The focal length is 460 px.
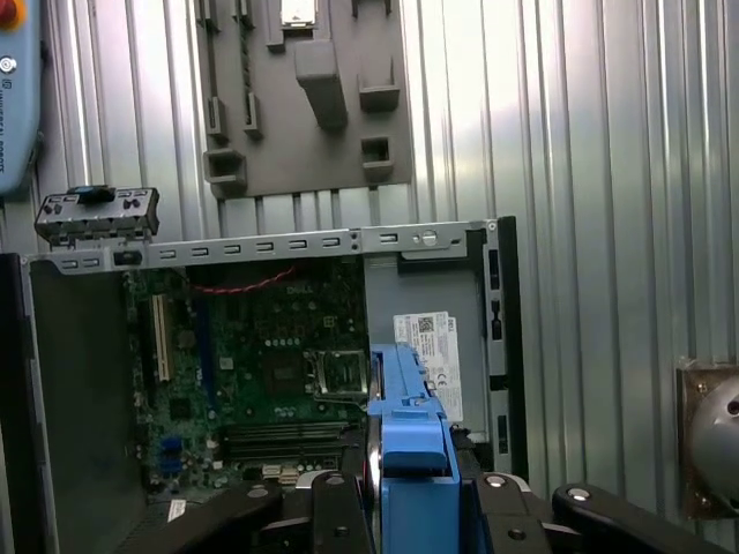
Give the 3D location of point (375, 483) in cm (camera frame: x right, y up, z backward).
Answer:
(0.2, -5.4, -12.3)

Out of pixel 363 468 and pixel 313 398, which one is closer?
pixel 363 468

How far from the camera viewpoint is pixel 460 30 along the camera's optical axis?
460 mm

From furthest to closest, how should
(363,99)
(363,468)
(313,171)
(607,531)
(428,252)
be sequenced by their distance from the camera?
(313,171) > (363,99) > (428,252) > (363,468) > (607,531)

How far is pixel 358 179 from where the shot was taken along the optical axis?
463 mm

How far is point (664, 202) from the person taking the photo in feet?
1.51

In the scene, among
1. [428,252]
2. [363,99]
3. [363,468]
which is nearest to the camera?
[363,468]

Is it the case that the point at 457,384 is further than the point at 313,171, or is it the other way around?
the point at 313,171

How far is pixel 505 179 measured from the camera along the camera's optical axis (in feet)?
1.52

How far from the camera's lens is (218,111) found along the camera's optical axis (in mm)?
441

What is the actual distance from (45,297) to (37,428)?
93mm

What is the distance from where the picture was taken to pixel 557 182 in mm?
463

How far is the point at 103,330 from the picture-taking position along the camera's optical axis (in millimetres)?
417

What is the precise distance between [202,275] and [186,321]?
0.05 metres

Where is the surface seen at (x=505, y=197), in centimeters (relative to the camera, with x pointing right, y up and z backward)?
(13.8, 8.6, -46.5)

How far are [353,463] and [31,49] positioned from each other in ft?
1.73

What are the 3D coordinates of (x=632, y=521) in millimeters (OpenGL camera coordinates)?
(55, -50, -95)

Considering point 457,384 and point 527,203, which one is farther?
point 527,203

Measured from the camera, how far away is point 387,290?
314mm

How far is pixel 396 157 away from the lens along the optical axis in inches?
18.17

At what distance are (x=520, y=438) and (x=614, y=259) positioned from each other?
0.25 m

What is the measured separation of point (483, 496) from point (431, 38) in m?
0.47

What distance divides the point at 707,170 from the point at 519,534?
512mm
